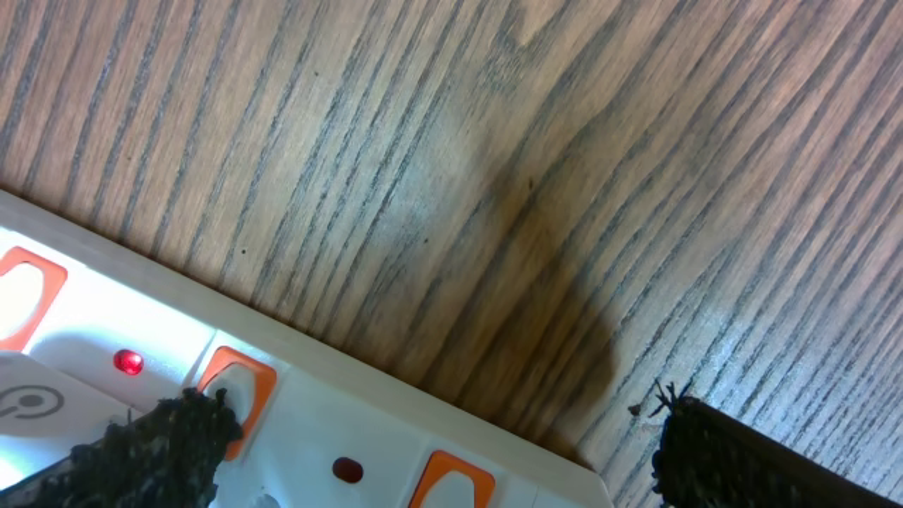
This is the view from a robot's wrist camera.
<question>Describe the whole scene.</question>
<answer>A white device with orange-framed parts, which looks like a power strip, lies across the lower left of a striped wood-grain surface. Two dark, rough-textured gripper tips reach in from the bottom, one over the device and one over the wood. Some small dark specks and a shadow are visible on the surface.</answer>
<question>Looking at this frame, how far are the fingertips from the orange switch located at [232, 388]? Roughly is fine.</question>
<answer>Approximately 5 centimetres.</answer>
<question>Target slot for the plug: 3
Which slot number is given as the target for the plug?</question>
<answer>Slot 3</answer>
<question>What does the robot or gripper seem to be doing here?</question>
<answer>Working at a power strip</answer>
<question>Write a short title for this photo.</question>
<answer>Gripper over a white power strip</answer>
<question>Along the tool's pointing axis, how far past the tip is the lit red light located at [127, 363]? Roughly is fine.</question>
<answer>Approximately 1 centimetre.</answer>
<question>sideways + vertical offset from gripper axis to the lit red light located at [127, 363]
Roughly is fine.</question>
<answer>Left: 7 centimetres, up: 1 centimetre.</answer>
